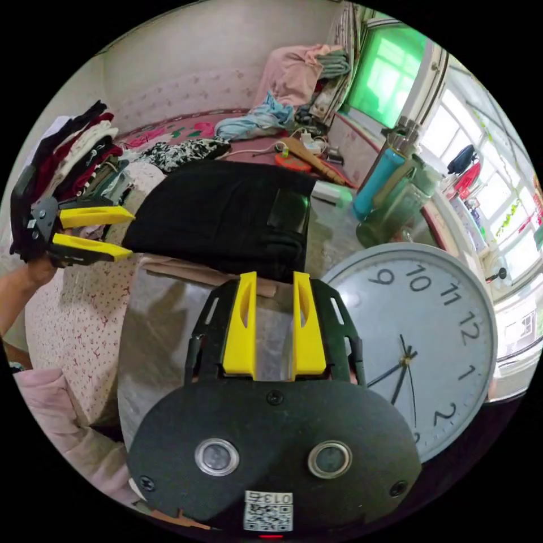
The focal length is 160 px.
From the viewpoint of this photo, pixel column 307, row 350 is 66 millimeters away.
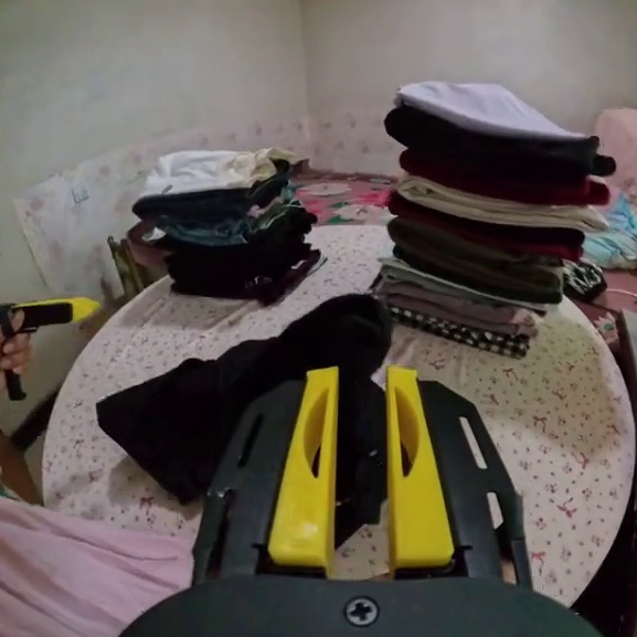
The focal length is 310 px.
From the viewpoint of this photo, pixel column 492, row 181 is 413 millimeters away.
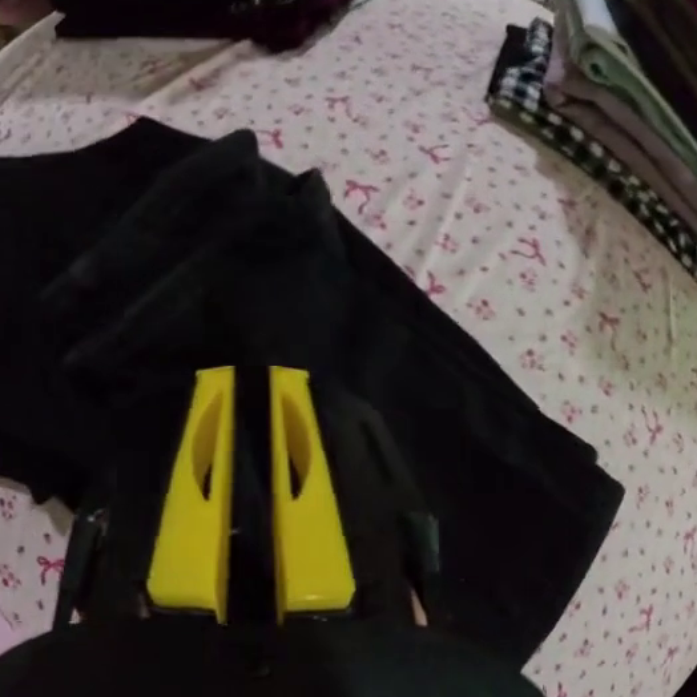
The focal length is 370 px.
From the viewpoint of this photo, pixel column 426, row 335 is 239 millimeters away.
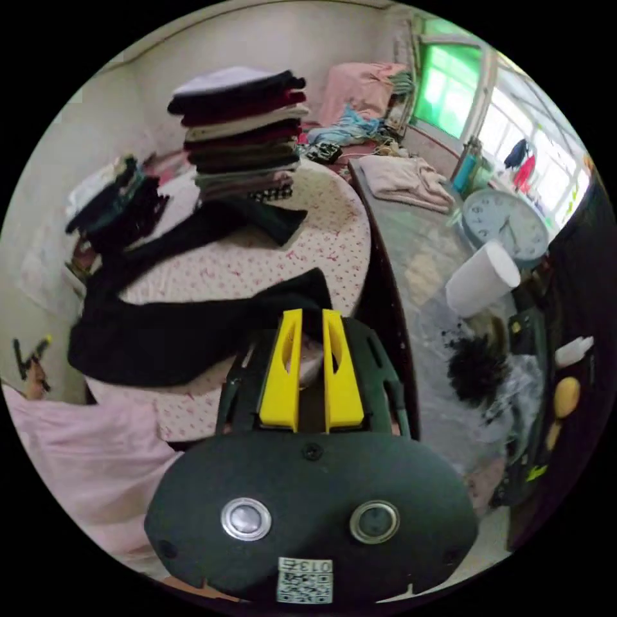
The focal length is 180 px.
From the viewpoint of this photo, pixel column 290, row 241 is 458 millimeters away.
